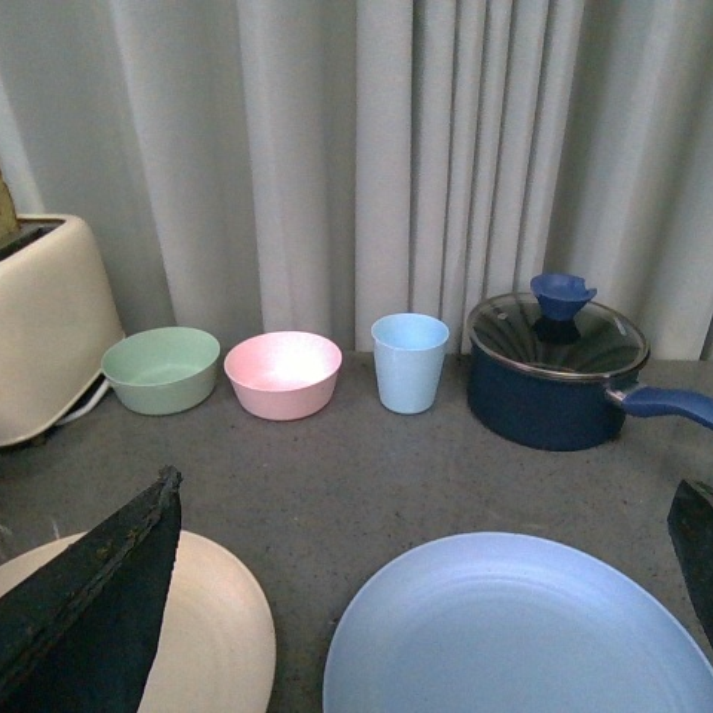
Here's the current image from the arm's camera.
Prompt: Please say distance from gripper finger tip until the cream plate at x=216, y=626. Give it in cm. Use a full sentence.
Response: From the end effector fingertips to the cream plate at x=216, y=626 it is 32.1 centimetres.

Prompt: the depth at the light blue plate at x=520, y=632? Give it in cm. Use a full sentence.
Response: Along the camera's viewing axis, the light blue plate at x=520, y=632 is 37.8 centimetres out.

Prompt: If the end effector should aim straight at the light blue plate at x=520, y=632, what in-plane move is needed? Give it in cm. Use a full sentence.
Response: The planar move that aligns the end effector with the light blue plate at x=520, y=632 is 8.7 centimetres to the right and 26.9 centimetres down.

